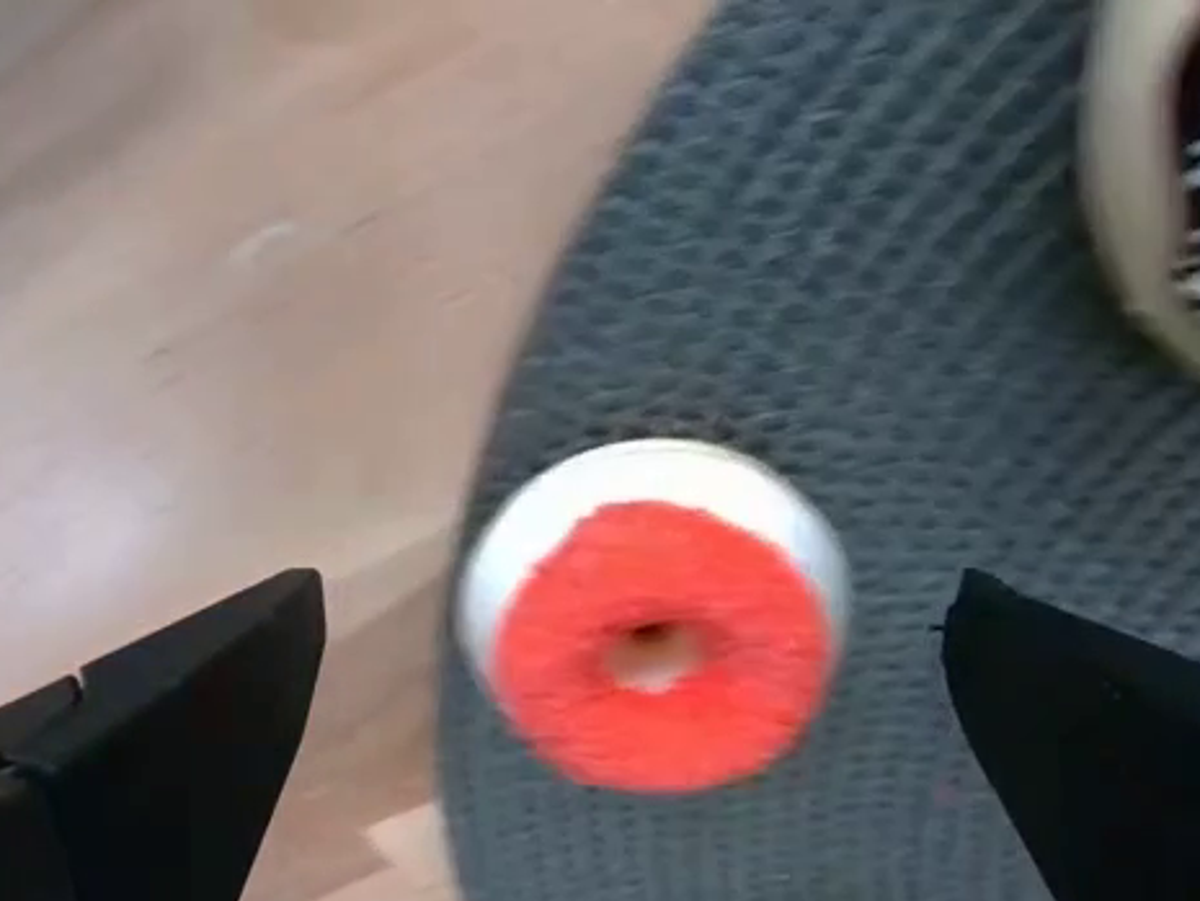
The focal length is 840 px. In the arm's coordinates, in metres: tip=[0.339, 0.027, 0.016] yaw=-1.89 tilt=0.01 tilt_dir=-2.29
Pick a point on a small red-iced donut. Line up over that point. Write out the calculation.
Small red-iced donut: at (656, 571)
Going straight down, the gripper lands at: (645, 617)
Error right in the image ≈ 0.000 m
Error up in the image ≈ 0.012 m
Image right, in the arm's axes = (cos(yaw), sin(yaw)) = (cos(-1.89), sin(-1.89)) = (-0.314, -0.949)
Image up, in the arm's axes = (-sin(yaw), cos(yaw)) = (0.949, -0.314)
Move = error right × image right + error up × image up = 0.000 × (-0.314, -0.949) + 0.012 × (0.949, -0.314) = (0.011, -0.004) m
Target = tip + move = (0.339, 0.027) + (0.011, -0.004) = (0.350, 0.023) m
Length of the move = √(0.011² + (-0.004)²) = 0.012 m
Lined up before moving (within 0.02 m)? 0.012 < 0.02, so yes
